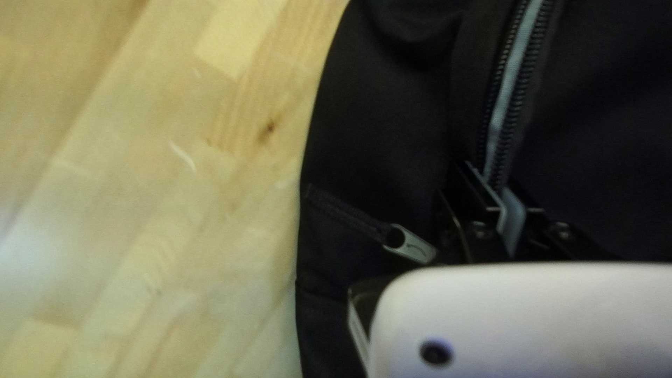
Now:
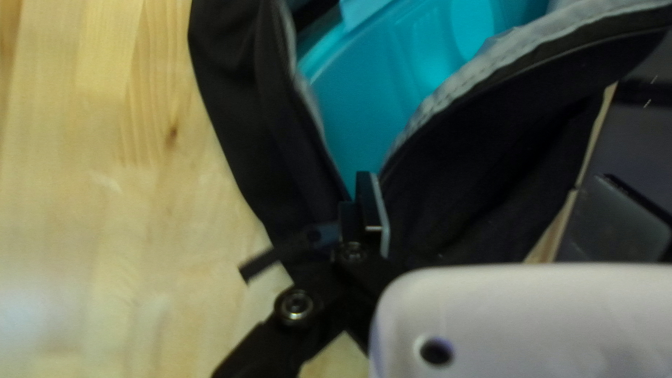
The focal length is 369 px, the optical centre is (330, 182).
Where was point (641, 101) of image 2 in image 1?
out of view
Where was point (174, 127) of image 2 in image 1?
[272, 124]
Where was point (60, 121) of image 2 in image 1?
[165, 79]
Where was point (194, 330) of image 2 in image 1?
[204, 341]
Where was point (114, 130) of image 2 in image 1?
[214, 106]
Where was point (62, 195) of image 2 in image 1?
[135, 156]
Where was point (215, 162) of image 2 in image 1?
[295, 172]
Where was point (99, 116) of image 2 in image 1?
[205, 87]
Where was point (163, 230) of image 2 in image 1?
[217, 226]
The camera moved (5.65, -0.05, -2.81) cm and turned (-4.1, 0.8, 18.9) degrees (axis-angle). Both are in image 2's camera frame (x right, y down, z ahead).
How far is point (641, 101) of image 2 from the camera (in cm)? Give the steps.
Match in image 1: out of view, so can't triangulate
Estimated depth ≈ 67.1 cm
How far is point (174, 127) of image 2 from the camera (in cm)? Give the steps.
Match in image 1: (272, 124)
Lens distortion: small
Without the rotation = (272, 124) rotated by (4.1, -0.8, -18.9) degrees = (246, 120)
Disparity in x = 246 − 174 = 72 px
Pixels from centre = 246 − 330 = -84 px
Depth = (focal length × move right − pixels from centre × move ahead) / disparity = (369 × 5.65 − (-84) × (-2.81)) / 72 = (2084.85 − 236.04) / 72 = 1848.81 / 72 = 25.7 cm
